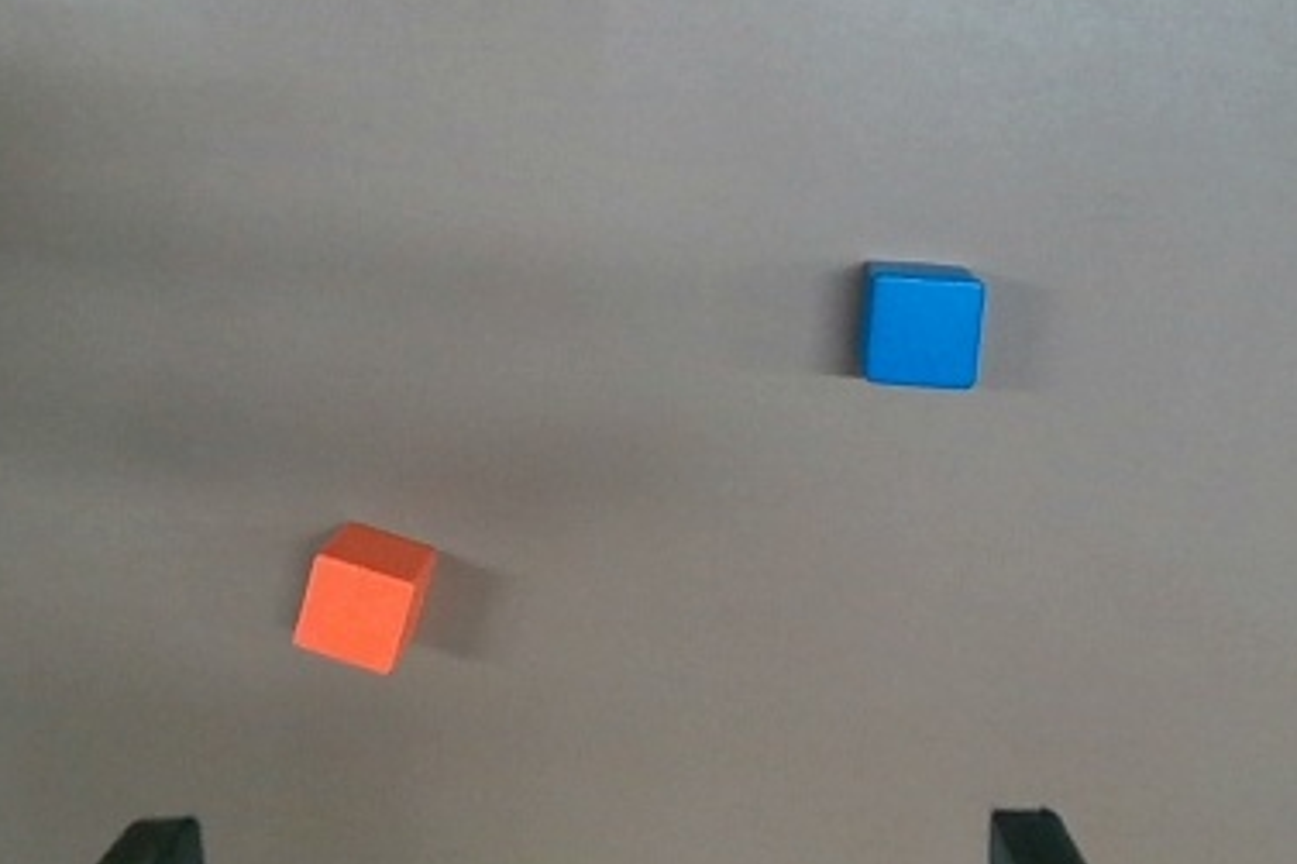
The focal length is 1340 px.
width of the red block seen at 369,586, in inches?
around 2.1 in
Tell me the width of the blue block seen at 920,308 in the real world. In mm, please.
around 51 mm
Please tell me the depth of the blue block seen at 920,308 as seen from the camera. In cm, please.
around 59.1 cm
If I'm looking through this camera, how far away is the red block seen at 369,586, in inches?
around 24.9 in
